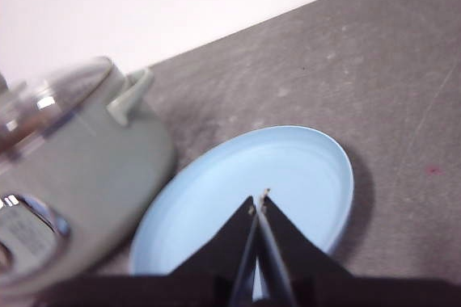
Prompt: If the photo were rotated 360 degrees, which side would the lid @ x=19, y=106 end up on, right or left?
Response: left

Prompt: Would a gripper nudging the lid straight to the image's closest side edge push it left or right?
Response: left

